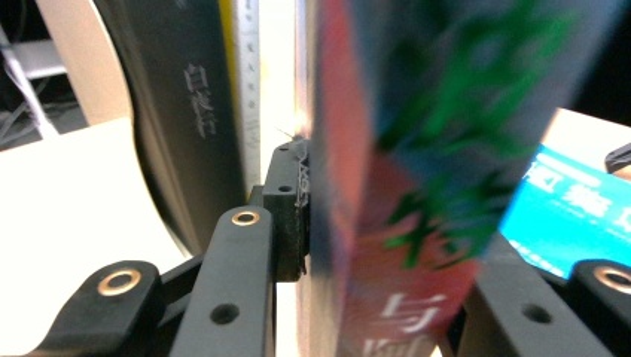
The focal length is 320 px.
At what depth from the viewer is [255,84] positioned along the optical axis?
17.9cm

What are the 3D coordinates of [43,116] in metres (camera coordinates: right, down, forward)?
(-1.282, -0.293, 1.511)

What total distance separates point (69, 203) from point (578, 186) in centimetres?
39.1

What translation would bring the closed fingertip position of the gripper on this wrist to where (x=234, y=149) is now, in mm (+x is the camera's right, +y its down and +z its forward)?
(-53, -17, 59)

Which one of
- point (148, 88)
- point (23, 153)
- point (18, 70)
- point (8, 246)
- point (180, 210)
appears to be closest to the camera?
point (148, 88)

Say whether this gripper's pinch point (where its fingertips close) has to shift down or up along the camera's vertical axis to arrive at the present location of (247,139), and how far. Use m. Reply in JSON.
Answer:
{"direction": "up", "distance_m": 0.025}

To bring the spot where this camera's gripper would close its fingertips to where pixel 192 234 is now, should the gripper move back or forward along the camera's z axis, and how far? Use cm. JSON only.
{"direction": "forward", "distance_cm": 7.2}

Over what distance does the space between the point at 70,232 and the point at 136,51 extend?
17.8cm

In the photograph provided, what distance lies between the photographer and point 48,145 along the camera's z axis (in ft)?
1.068

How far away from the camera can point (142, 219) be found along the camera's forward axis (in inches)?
9.79

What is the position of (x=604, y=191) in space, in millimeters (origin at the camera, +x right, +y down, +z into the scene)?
(203, 9, 224)

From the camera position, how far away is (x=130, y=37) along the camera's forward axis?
4.88 inches

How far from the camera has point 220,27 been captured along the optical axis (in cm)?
14.0

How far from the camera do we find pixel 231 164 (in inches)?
6.76

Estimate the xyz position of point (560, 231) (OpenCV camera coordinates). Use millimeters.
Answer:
(176, 38, 230)

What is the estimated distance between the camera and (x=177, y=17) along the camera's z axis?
0.123 m

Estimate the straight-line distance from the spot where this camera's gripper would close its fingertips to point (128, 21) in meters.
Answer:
0.101

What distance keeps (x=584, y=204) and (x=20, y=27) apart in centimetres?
211.4

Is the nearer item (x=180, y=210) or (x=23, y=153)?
(x=180, y=210)

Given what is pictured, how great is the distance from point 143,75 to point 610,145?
50.2 centimetres

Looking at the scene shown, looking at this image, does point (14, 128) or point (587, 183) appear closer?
point (587, 183)

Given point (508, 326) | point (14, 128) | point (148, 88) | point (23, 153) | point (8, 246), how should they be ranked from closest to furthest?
1. point (508, 326)
2. point (148, 88)
3. point (8, 246)
4. point (23, 153)
5. point (14, 128)

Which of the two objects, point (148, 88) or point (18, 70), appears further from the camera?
point (18, 70)

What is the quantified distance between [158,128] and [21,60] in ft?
5.836

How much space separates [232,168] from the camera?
0.573 ft

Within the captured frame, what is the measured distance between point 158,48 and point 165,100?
2.1 centimetres

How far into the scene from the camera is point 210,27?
5.25 inches
